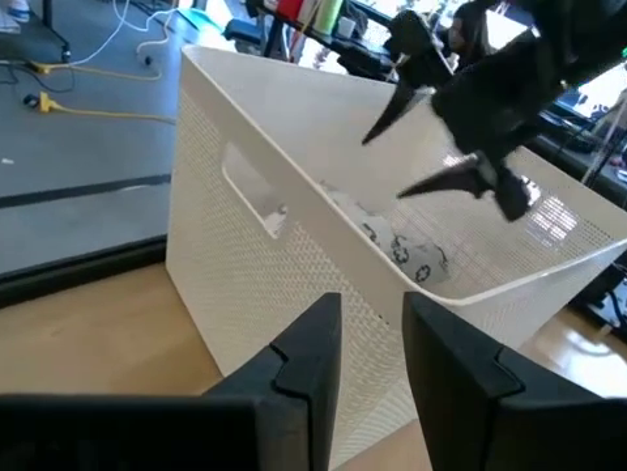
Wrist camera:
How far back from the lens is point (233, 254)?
It's 29.5 centimeters away.

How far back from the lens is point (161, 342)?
It's 36.9 centimeters away.

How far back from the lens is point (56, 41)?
It's 274.7 centimeters away.

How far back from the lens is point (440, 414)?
It's 8.1 centimeters away.

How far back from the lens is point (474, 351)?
It's 7.1 centimeters away.

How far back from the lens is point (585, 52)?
It's 26.7 centimeters away.

